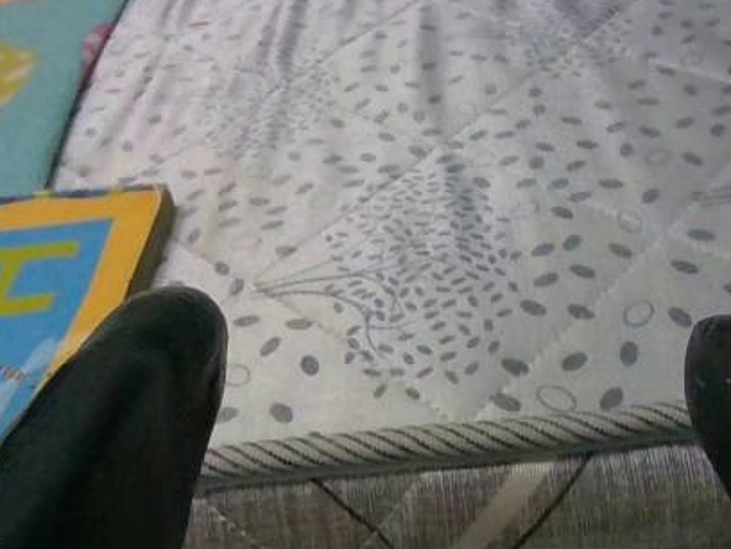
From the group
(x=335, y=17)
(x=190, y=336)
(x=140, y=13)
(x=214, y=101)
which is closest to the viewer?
(x=190, y=336)

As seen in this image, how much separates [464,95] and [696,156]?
0.343 feet

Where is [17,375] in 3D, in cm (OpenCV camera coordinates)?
(-10.7, 3.2, 22.9)

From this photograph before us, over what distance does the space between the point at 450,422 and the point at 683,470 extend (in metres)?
0.06

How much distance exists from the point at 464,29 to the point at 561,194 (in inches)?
5.62

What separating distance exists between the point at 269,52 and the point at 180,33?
7.0 cm

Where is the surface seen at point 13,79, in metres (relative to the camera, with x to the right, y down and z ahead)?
(-0.188, -0.104, 0.401)

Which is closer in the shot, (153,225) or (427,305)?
(427,305)

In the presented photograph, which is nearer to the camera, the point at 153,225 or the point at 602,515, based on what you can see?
the point at 602,515

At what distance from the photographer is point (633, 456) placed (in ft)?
0.62

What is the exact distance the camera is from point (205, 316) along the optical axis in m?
0.09

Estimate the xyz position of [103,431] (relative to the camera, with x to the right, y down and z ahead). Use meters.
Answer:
(-0.024, 0.014, 0.067)

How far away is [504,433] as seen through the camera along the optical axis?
19.7 cm

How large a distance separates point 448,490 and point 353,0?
307 mm

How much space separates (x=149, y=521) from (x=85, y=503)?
0.01 m

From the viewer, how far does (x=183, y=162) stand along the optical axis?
0.32 metres

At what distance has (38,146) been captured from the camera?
34.6 centimetres

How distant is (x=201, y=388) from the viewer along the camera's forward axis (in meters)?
0.09

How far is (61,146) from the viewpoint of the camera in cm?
35.1

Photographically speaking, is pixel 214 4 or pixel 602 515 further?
pixel 214 4

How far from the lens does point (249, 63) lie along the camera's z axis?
38.0cm

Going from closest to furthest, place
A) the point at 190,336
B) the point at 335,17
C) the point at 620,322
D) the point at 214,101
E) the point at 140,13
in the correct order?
the point at 190,336 → the point at 620,322 → the point at 214,101 → the point at 335,17 → the point at 140,13

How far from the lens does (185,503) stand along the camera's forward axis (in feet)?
0.29
